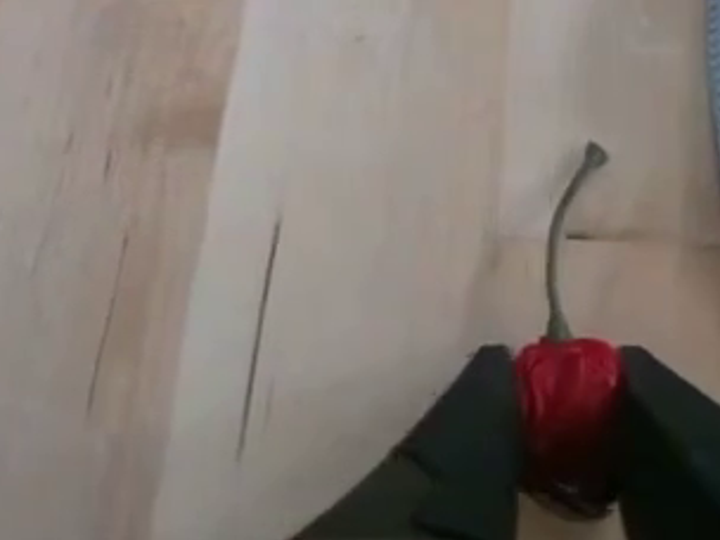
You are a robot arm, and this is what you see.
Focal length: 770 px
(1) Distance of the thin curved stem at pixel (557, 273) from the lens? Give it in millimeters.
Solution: 117 millimeters
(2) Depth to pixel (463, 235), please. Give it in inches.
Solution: 5 inches
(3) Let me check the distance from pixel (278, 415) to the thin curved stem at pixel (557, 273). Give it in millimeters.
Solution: 47 millimeters
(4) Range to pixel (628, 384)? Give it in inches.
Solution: 4 inches
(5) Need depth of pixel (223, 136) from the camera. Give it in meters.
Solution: 0.13 meters
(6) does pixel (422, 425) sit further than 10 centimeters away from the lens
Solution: no
